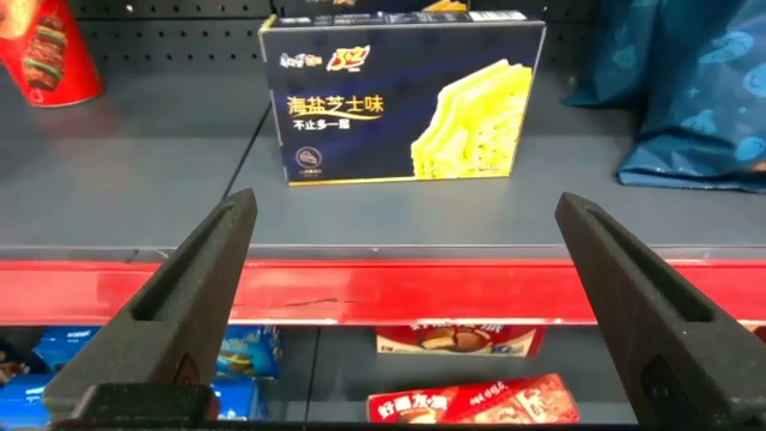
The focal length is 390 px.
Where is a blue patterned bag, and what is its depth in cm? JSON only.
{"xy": [682, 96], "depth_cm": 25.3}
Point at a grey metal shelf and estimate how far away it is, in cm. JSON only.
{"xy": [180, 204], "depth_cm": 26.3}
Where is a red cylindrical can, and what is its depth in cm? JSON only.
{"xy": [48, 54], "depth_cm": 34.7}
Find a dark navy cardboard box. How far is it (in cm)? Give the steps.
Location: (400, 102)
Endpoints: (271, 98), (531, 87)
Size in the image = √((531 − 271)² + (98 − 87)²) = 260 px
True size ≈ 15.8 cm
Depth = focal length × true size / size in the image = 390 × 15.8 / 260 = 23.7 cm
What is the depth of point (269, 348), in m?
0.544
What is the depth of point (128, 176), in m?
0.288
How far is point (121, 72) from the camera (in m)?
0.442
